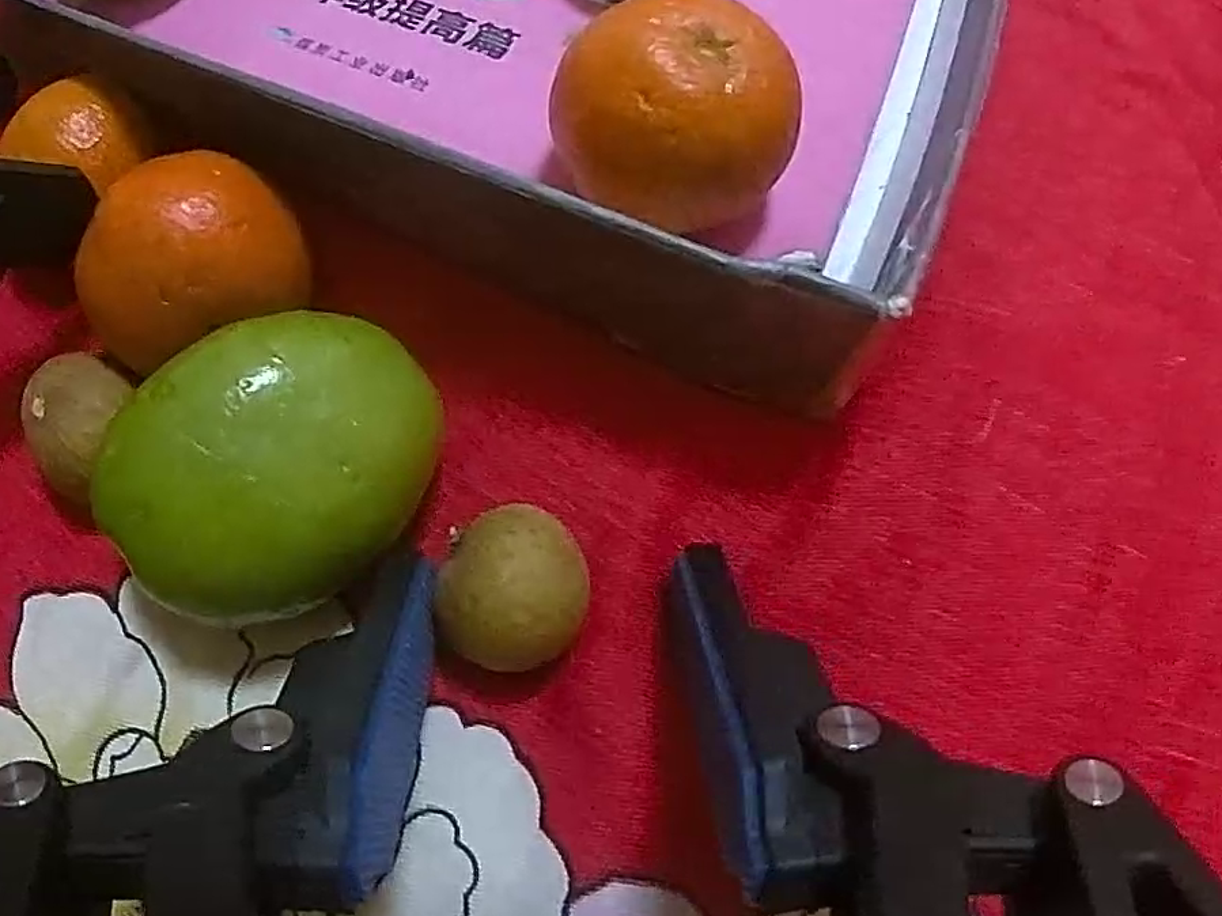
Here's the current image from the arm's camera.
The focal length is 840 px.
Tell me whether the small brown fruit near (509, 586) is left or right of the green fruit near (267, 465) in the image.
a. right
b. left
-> a
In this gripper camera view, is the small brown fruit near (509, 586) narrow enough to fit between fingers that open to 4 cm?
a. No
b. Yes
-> b
